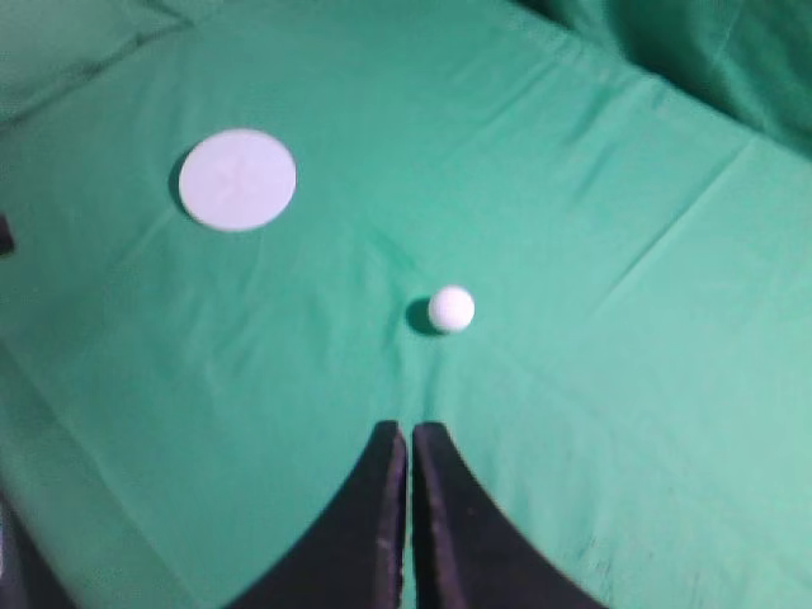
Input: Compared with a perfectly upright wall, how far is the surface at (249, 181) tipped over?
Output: 84 degrees
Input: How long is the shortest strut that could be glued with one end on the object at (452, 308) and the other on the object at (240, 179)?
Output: 20.2 centimeters
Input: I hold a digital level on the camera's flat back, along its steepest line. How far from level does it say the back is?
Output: 28 degrees
